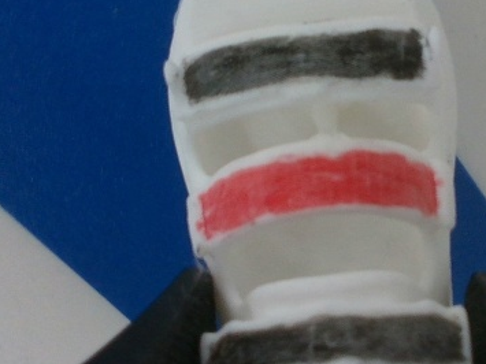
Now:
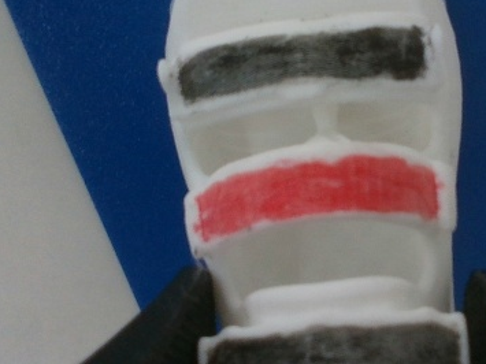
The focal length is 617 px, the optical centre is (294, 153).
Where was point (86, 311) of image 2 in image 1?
[2, 270]
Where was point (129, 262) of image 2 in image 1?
[17, 213]
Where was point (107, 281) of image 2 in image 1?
[6, 237]
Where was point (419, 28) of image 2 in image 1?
moved
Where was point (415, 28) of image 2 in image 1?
moved
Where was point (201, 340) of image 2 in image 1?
on the gripper
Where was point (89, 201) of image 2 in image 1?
out of view
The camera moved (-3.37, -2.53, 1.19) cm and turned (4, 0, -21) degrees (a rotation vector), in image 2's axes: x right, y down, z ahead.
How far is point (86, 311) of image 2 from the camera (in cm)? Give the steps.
In image 1: (2, 270)
Lens distortion: small
Corrected for the turn = (2, 270) rotated by (-4, 0, 21) degrees = (-31, 200)
Disparity in x = -31 - 86 = -117 px
Pixels from centre = -31 - 294 = -325 px
Depth = (focal length · move right - pixels from centre · move ahead) / disparity = (617 · (-3.37) - (-325) · 1.19) / (-117) = (-2079.29 - (-386.75)) / (-117) = -1692.54 / (-117) = 14.5 cm
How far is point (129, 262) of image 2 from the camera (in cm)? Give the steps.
In image 1: (17, 213)
Lens distortion: small
Corrected for the turn = (17, 213) rotated by (-4, 0, 21) degrees = (5, 152)
Disparity in x = 5 - 129 = -124 px
Pixels from centre = 5 - 294 = -289 px
Depth = (focal length · move right - pixels from centre · move ahead) / disparity = (617 · (-3.37) - (-289) · 1.19) / (-124) = (-2079.29 - (-343.91)) / (-124) = -1735.38 / (-124) = 14.0 cm
